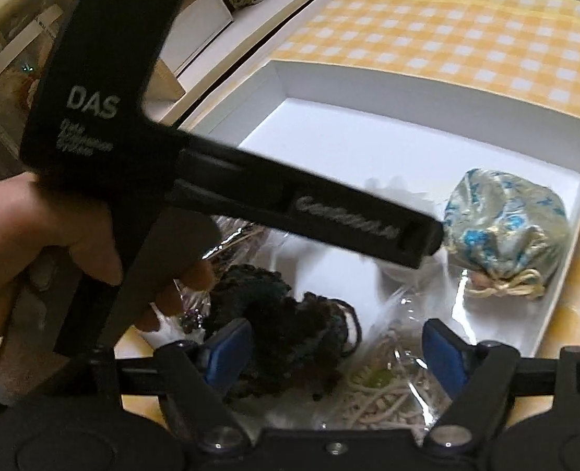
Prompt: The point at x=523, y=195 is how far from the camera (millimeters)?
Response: Roughly 186 millimetres.

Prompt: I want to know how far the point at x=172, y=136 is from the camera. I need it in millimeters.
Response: Roughly 110 millimetres.

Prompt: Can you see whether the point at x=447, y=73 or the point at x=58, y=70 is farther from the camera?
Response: The point at x=447, y=73.

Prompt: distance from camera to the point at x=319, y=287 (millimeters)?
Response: Roughly 264 millimetres.

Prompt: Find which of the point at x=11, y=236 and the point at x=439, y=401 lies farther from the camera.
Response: The point at x=439, y=401.

